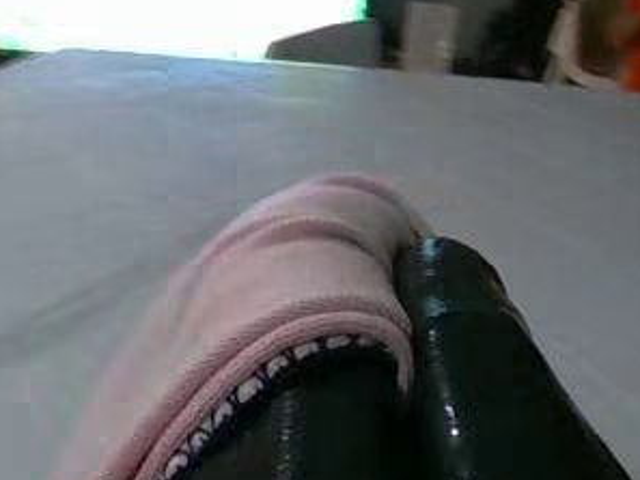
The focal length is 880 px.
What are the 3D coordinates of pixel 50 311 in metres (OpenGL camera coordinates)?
(-0.120, -0.032, -0.390)

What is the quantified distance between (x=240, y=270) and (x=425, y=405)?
0.085 ft

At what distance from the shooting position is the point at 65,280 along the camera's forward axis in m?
0.42

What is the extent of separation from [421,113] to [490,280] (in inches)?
31.17

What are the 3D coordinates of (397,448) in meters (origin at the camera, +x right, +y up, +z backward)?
(0.006, -0.015, -0.063)

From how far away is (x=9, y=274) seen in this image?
419 millimetres

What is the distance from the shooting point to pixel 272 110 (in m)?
0.83

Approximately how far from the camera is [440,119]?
2.790 ft

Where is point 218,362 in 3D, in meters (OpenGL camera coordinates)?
(-0.008, -0.009, -0.067)

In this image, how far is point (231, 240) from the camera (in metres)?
0.10

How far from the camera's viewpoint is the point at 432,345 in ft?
0.23

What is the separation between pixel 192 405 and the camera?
0.216 feet

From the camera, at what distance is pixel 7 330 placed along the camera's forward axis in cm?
37.1

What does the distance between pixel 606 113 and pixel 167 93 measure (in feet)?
1.46

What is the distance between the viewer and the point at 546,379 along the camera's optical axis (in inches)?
2.70
